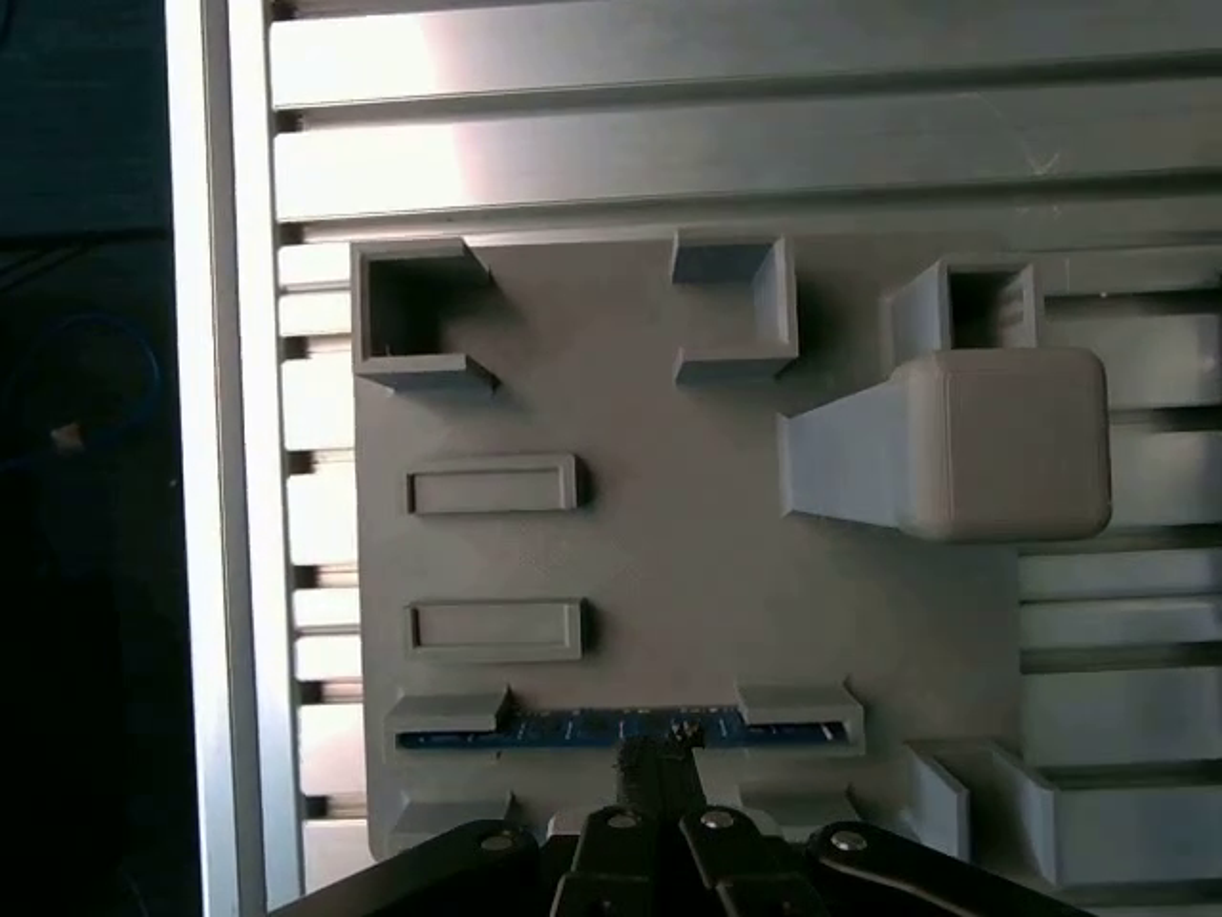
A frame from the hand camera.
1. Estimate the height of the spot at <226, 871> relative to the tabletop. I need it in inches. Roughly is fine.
0
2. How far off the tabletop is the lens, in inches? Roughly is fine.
10
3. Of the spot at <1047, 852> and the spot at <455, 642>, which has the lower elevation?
spot at <455, 642>
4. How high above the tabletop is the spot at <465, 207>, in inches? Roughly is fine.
0
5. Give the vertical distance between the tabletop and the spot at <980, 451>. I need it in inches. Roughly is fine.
6
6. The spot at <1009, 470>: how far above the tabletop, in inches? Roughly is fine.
6
